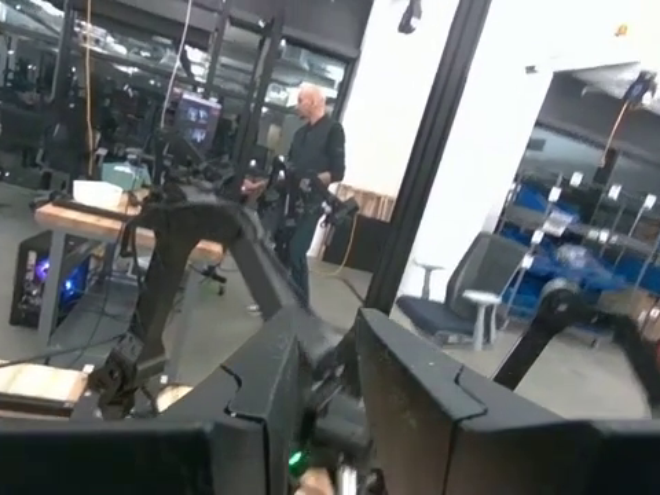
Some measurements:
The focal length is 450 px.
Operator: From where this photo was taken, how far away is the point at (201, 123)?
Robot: About 3.108 m.
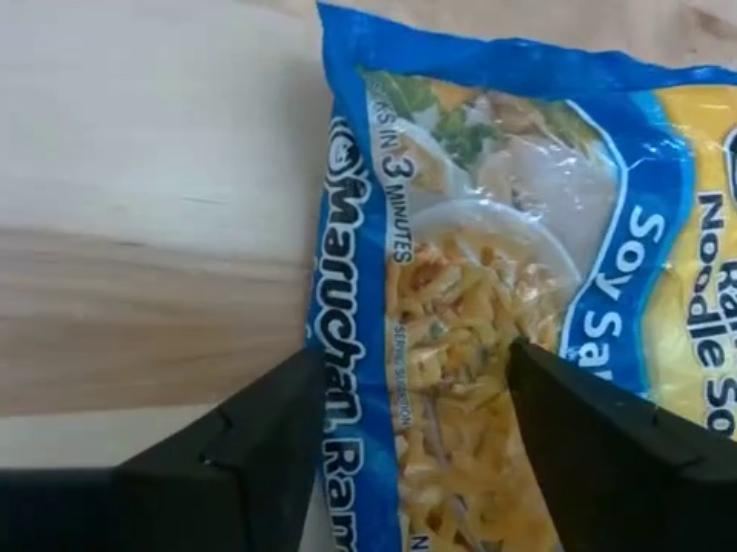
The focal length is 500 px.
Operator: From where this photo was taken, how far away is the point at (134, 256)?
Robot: About 0.101 m.
